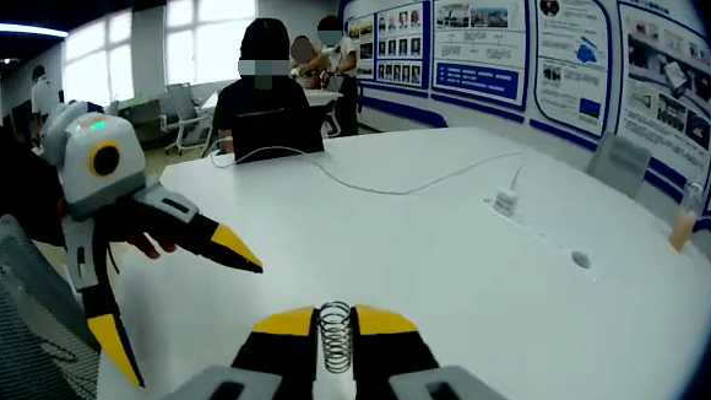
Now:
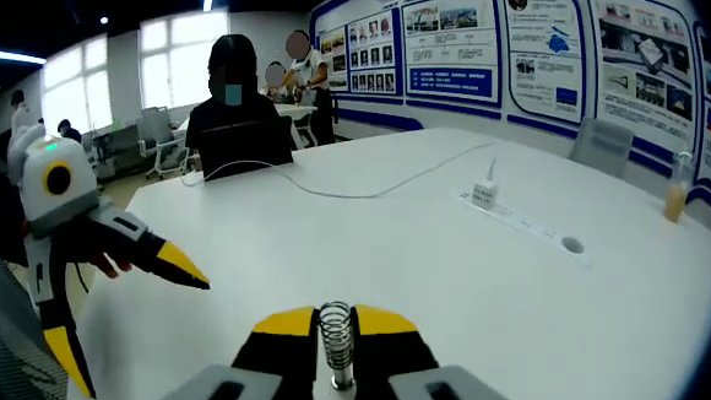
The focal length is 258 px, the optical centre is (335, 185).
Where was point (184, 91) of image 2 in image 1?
[209, 68]
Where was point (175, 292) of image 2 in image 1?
[217, 274]
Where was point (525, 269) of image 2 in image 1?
[536, 277]
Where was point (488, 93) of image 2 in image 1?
[513, 96]
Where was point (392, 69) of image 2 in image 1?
[420, 61]
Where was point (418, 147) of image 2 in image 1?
[445, 148]
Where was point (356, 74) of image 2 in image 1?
[382, 63]
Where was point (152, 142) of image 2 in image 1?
[174, 118]
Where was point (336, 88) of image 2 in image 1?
[362, 76]
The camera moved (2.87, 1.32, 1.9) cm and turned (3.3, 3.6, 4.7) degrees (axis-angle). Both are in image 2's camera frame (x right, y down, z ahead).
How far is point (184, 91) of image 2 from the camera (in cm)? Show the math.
In image 1: (209, 68)
Lens distortion: too large to triangulate
Depth by eye ~ 361.5 cm
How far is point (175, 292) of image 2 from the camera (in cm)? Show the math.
In image 1: (217, 274)
Lens distortion: too large to triangulate
Depth by eye ~ 22.4 cm
